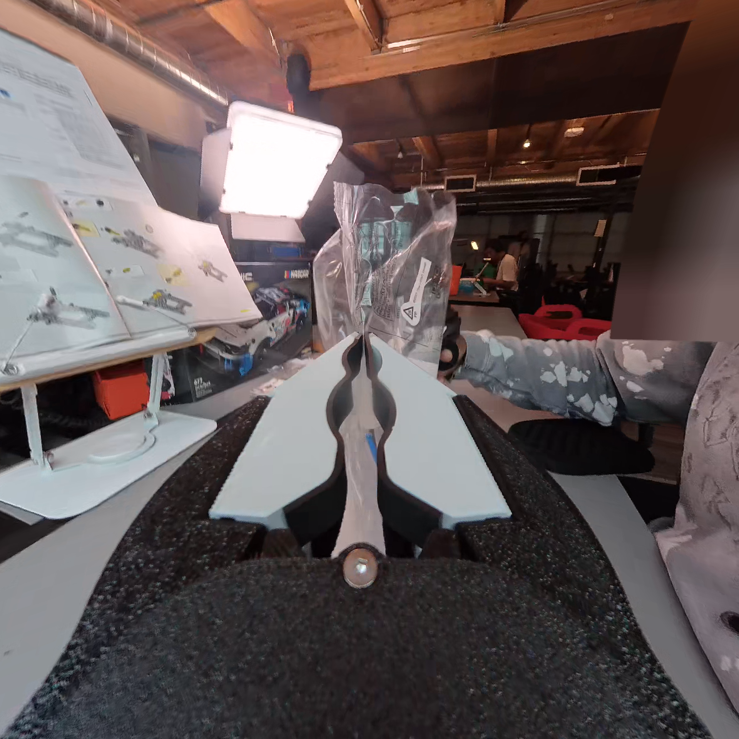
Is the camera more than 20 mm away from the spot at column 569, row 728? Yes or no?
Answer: yes
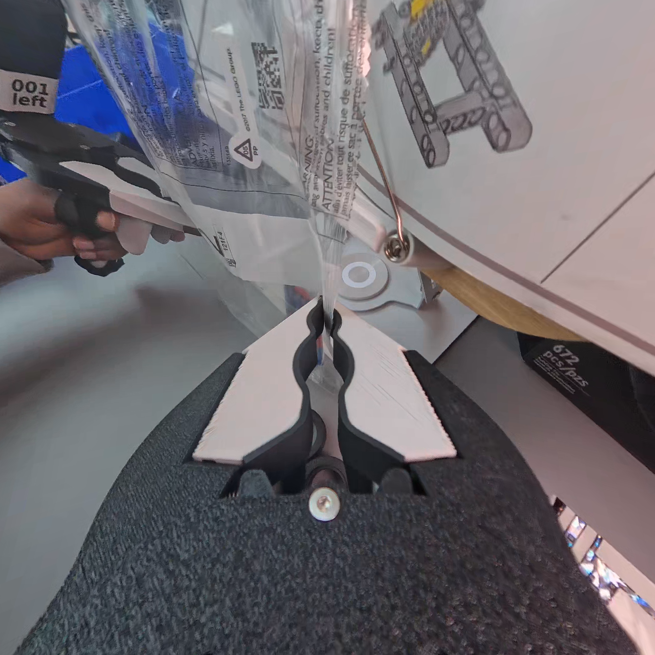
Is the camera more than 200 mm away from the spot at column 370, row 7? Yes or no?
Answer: no
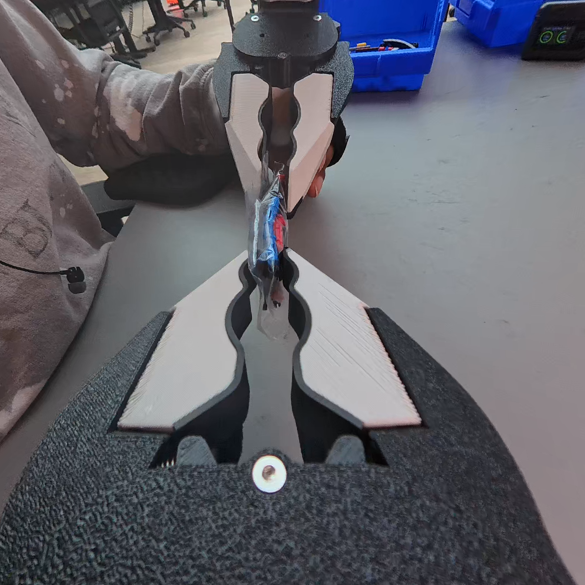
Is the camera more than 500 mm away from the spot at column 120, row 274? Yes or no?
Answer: no
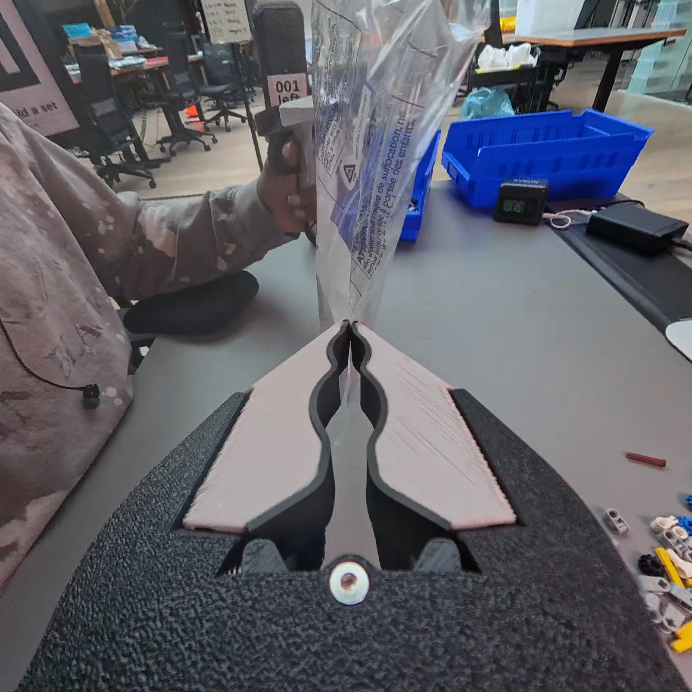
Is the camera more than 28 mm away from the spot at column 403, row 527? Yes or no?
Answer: yes
